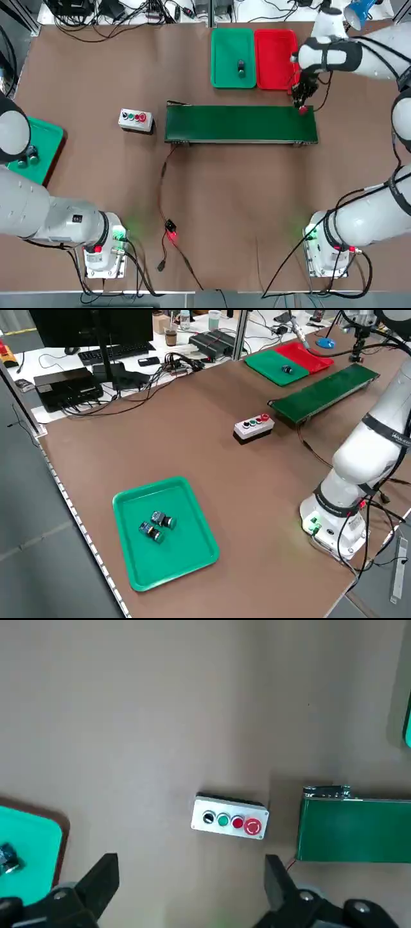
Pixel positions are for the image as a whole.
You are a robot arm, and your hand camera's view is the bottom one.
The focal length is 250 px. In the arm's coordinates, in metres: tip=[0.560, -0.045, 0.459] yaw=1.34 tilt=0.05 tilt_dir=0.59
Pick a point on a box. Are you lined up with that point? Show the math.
Box: pixel (230, 817)
Where the gripper would land: (199, 768)
Offset right in the picture ≈ 0.069 m
Offset up in the picture ≈ -0.103 m
Picture right, in the arm's axes = (cos(yaw), sin(yaw)) = (cos(1.34), sin(1.34)) = (0.229, 0.973)
Picture up, in the arm's axes = (-sin(yaw), cos(yaw)) = (-0.973, 0.229)
Move = offset right * picture right + offset up * picture up = 0.069 * (0.229, 0.973) + (-0.103) * (-0.973, 0.229) = (0.116, 0.044) m
Target = tip + move = (0.560, -0.045) + (0.116, 0.044) = (0.676, -0.001) m
Distance to move = sqrt(0.116^2 + 0.044^2) = 0.124 m
Lined up (within 0.02 m)? 0.124 >= 0.02, so no
